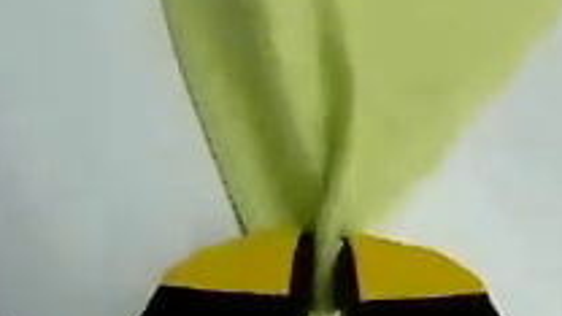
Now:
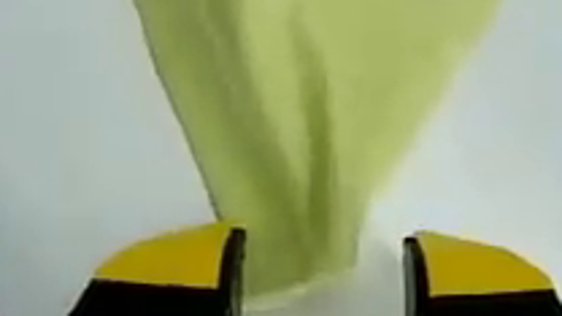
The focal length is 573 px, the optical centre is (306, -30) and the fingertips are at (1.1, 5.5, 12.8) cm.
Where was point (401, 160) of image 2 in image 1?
[416, 186]
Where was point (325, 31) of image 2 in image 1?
[358, 48]
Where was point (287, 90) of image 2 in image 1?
[317, 110]
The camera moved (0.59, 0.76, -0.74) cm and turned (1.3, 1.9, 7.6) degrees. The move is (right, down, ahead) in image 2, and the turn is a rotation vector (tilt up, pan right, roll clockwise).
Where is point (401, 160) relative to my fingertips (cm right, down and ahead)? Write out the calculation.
Same point in image 1: (416, 186)
Lens distortion: too large to triangulate
Estimated depth: about 14.0 cm
Right of the camera: about 2.4 cm
Down from the camera: about 4.9 cm
From the fingertips = (right, down, depth) - fingertips = (2.4, 4.9, 14.0) - (1.1, 5.5, 12.8) = (1.3, -0.6, 1.2) cm
Between the fingers? maybe
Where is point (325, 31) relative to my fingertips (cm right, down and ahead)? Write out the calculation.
Same point in image 1: (358, 48)
Lens distortion: small
Without the rotation = (358, 48) rotated by (-1.3, -1.9, -7.6) degrees = (350, 55)
Shift in x = 350 - 325 = 25 px
Pixels from centre = 350 - 306 = 44 px
Depth = (focal length * move right - pixels from centre * move ahead) / shift = (573 * 0.59 - 44 * (-0.74)) / 25 = (338.07 - (-32.56)) / 25 = 370.63 / 25 = 14.8 cm
Right of the camera = (x - centre x) * depth / focal length = (325 - 306) * 14.8 / 573 = 0.5 cm
Down from the camera = (y - centre y) * depth / focal length = (31 - (-30)) * 14.8 / 573 = 1.6 cm
From the fingertips = (right, down, depth) - fingertips = (0.5, 1.6, 14.8) - (1.1, 5.5, 12.8) = (-0.6, -3.9, 2.0) cm
Between the fingers? no
